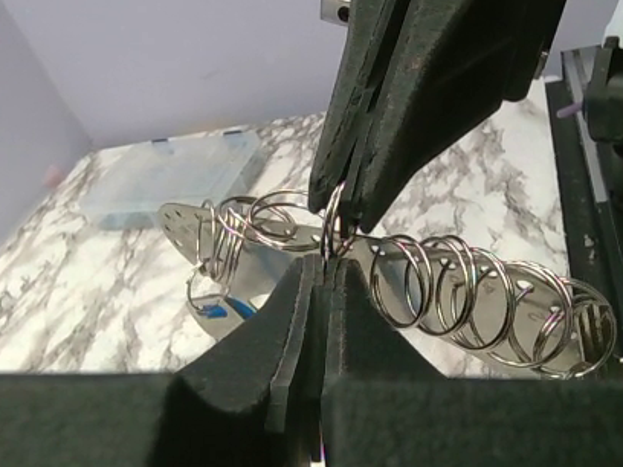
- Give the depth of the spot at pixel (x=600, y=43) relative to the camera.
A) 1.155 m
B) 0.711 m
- B
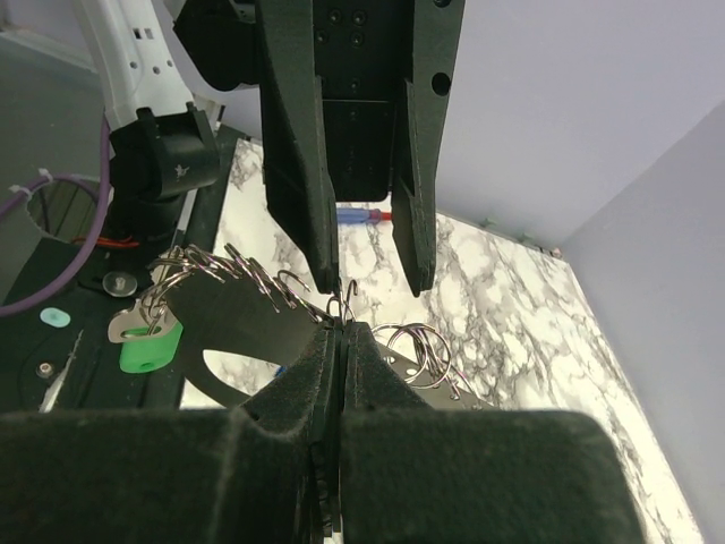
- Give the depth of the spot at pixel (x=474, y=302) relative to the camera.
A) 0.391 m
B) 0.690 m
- B
